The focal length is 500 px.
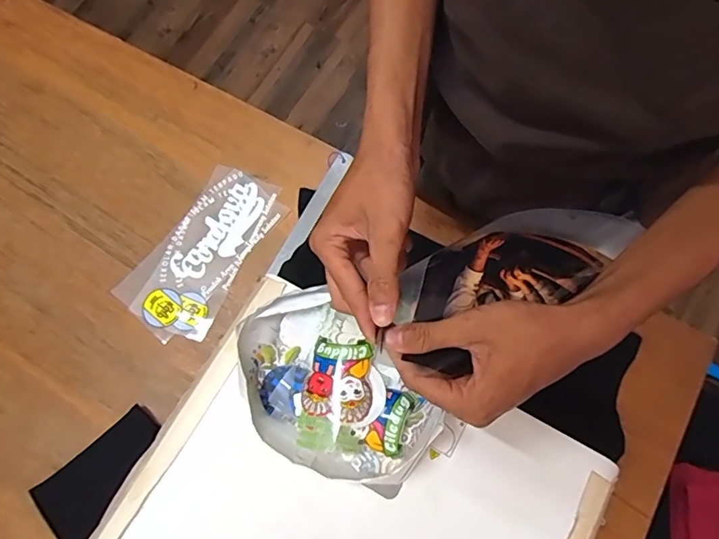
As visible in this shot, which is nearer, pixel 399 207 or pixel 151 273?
pixel 399 207

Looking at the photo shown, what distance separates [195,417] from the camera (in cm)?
48.9

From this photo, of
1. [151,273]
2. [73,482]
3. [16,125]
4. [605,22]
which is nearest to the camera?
[605,22]

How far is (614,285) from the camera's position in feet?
1.056

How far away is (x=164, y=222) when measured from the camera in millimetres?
731

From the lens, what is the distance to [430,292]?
369 mm

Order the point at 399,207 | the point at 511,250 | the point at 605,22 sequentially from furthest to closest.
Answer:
the point at 511,250 > the point at 399,207 > the point at 605,22

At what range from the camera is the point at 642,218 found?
1.411 ft

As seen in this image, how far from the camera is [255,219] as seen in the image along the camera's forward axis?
0.727 metres

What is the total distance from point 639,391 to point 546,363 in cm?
45.0

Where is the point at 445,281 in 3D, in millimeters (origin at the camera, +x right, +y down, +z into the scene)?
(64, 9, 371)

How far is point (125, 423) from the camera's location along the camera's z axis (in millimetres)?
655

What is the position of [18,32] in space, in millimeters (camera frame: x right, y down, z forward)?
(-556, -387, 838)

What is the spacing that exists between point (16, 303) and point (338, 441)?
0.533 m

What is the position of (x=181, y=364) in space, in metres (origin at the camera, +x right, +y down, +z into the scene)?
(-0.237, 0.127, 0.678)

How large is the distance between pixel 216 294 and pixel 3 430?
1.029 feet

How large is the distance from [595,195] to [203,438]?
16.60 inches

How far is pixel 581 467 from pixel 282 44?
1.702 meters

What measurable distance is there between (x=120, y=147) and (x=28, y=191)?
14.2cm

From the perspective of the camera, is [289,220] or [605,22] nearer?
[605,22]

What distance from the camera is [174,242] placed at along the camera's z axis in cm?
72.2

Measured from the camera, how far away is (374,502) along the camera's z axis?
460 mm

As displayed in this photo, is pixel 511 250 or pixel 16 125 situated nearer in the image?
pixel 511 250
